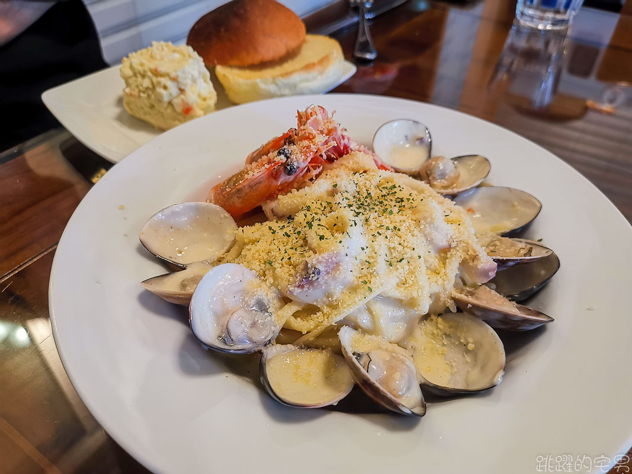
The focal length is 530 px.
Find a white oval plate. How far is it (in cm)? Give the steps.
Pixel: (110, 116)
Opposite edges: (57, 119), (355, 71)
Span in pixels = sqrt((355 - 57)^2 + (119 - 71)^2) = 302 px
Actual span: about 19.7 cm
Distance from the camera = focal length * actual span / span in pixels = 530 * 19.7 / 302 = 34.6 cm
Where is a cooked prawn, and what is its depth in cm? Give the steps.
Pixel: (286, 162)
Opposite edges: (209, 201), (343, 128)
Span in pixels = sqrt((343 - 209)^2 + (201 - 128)^2) = 153 px
Actual span: about 7.9 cm
Distance from the camera = focal length * actual span / span in pixels = 530 * 7.9 / 153 = 27.4 cm
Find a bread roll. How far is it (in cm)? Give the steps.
Pixel: (286, 73)
Opposite edges: (224, 87), (343, 57)
Span in pixels = sqrt((343 - 224)^2 + (87 - 57)^2) = 123 px
Actual span: about 9.0 cm
Distance from the camera = focal length * actual span / span in pixels = 530 * 9.0 / 123 = 38.8 cm
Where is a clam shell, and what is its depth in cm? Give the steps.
Pixel: (312, 377)
Opposite edges: (259, 370), (352, 385)
Span in pixels = sqrt((352 - 259)^2 + (385 - 370)^2) = 94 px
Actual span: about 3.7 cm
Distance from the camera = focal length * actual span / span in pixels = 530 * 3.7 / 94 = 20.9 cm
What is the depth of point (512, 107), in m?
0.435
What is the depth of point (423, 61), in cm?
49.7
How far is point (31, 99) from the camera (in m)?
0.397
